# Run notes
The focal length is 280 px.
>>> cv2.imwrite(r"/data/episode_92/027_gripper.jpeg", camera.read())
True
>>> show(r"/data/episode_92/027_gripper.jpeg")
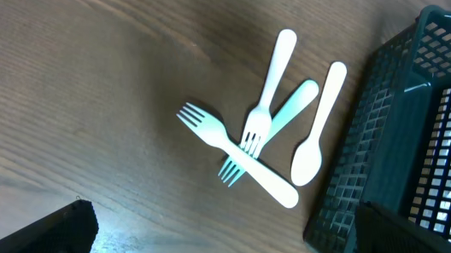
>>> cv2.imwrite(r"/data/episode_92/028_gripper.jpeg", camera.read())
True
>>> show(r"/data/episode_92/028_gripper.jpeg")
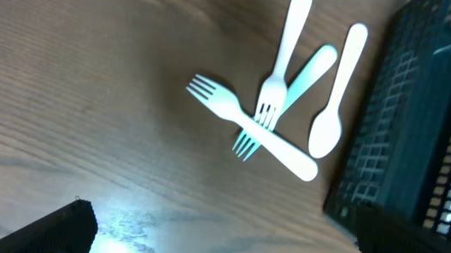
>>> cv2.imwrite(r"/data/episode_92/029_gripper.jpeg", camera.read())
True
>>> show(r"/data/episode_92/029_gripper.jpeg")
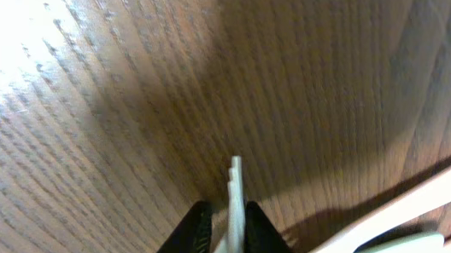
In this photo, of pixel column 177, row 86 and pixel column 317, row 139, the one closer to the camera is pixel column 177, row 86.
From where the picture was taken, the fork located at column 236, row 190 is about 0.094 m away.
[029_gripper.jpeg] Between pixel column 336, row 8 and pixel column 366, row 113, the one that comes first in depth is pixel column 336, row 8.
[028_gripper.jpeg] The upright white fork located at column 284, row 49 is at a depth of 0.294 m.
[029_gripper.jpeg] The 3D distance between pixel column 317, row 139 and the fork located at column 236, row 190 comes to 0.034 m.
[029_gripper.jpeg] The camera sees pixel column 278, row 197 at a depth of 0.109 m.
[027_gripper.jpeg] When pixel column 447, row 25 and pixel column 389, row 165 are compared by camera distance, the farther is pixel column 389, row 165.
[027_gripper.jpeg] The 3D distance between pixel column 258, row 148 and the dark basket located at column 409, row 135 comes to 0.204 m.
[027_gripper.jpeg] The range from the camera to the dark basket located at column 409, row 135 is 0.350 m.
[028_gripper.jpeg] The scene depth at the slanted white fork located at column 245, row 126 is 0.280 m.
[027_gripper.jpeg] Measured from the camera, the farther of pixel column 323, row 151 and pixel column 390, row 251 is pixel column 323, row 151.
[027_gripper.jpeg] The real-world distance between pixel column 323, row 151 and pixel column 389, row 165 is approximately 0.088 m.
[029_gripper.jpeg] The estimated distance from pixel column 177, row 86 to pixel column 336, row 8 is 0.048 m.
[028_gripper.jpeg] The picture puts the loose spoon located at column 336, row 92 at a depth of 0.304 m.
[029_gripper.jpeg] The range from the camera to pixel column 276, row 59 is 0.077 m.
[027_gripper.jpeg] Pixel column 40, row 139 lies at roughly 0.256 m from the camera.
